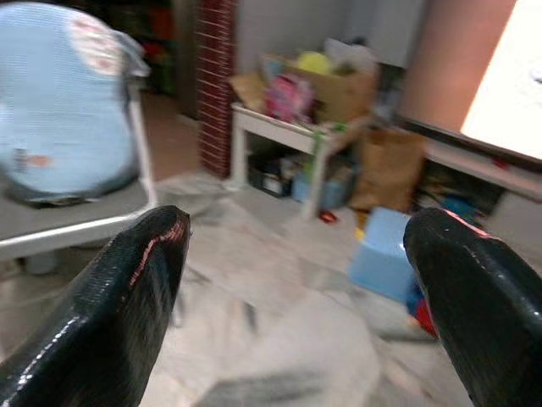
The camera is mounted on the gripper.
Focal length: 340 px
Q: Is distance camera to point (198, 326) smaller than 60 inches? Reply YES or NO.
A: YES.
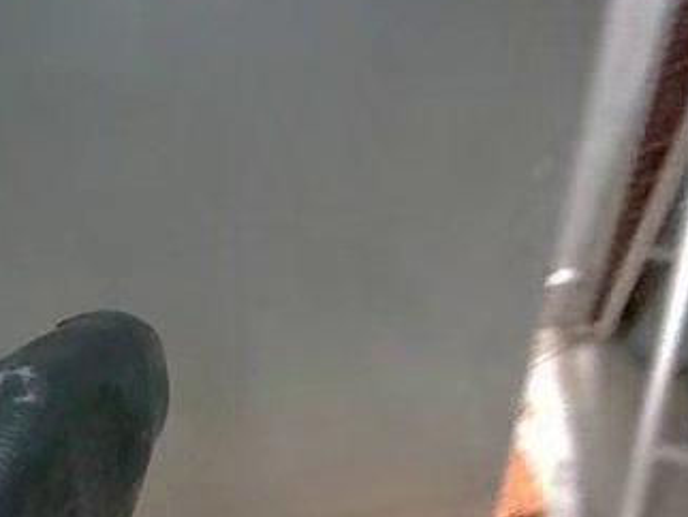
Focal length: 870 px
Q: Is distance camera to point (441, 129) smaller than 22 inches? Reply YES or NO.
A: YES.
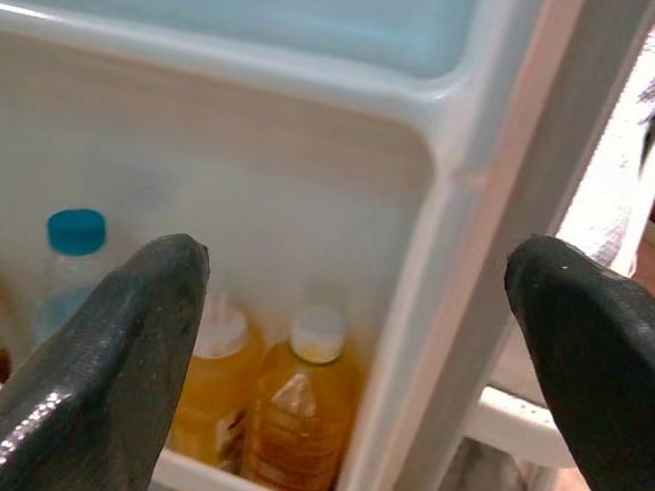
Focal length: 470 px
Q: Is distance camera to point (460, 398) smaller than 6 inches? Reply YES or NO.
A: NO.
